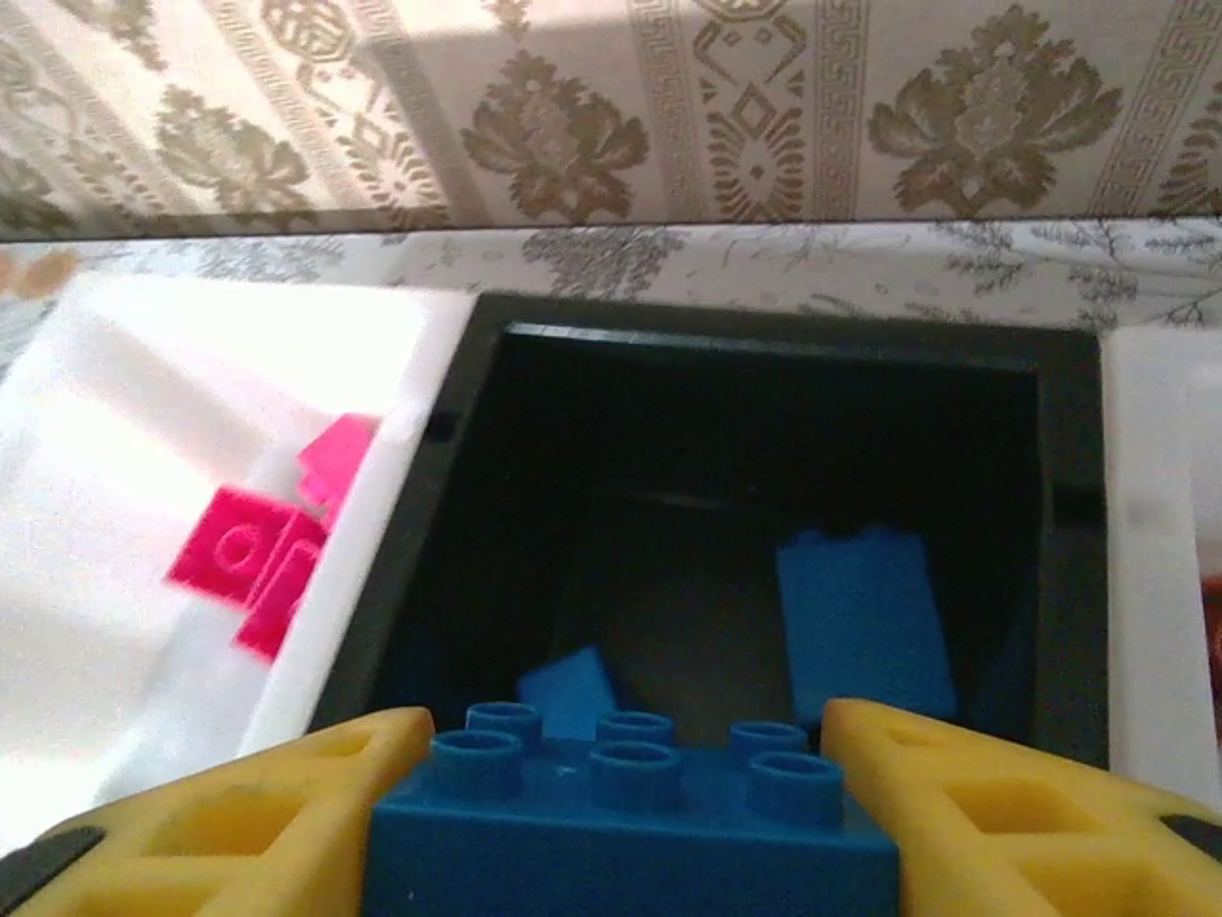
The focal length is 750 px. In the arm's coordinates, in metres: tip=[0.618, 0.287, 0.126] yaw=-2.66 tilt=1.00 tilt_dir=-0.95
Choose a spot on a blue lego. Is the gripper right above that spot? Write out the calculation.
Blue lego: pixel (631, 822)
Going straight down, the gripper lands at: (626, 742)
Offset right in the picture ≈ 0.007 m
Offset up in the picture ≈ -0.011 m
Picture right, in the arm's axes = (cos(yaw), sin(yaw)) = (cos(-2.66), sin(-2.66)) = (-0.886, -0.463)
Picture up, in the arm's axes = (-sin(yaw), cos(yaw)) = (0.463, -0.886)
Move = offset right × picture right + offset up × picture up = 0.007 × (-0.886, -0.463) + (-0.011) × (0.463, -0.886) = (-0.011, 0.007) m
Goal = tip + move = (0.618, 0.287) + (-0.011, 0.007) = (0.607, 0.294) m
Distance to move = √((-0.011)² + 0.007²) = 0.013 m
Lined up (within 0.02 m)? 0.013 < 0.02, so yes
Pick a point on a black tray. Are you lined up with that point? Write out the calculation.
Black tray: pixel (766, 381)
Going straight down, the gripper lands at: (626, 742)
Offset right in the picture ≈ 0.024 m
Offset up in the picture ≈ 0.072 m
Picture right, in the arm's axes = (cos(yaw), sin(yaw)) = (cos(-2.66), sin(-2.66)) = (-0.886, -0.463)
Picture up, in the arm's axes = (-sin(yaw), cos(yaw)) = (0.463, -0.886)
Move = offset right × picture right + offset up × picture up = 0.024 × (-0.886, -0.463) + 0.072 × (0.463, -0.886) = (0.012, -0.075) m
Goal = tip + move = (0.618, 0.287) + (0.012, -0.075) = (0.630, 0.212) m
Distance to move = √(0.012² + (-0.075)²) = 0.076 m
Lined up (within 0.02 m)? 0.076 ≥ 0.02, so no
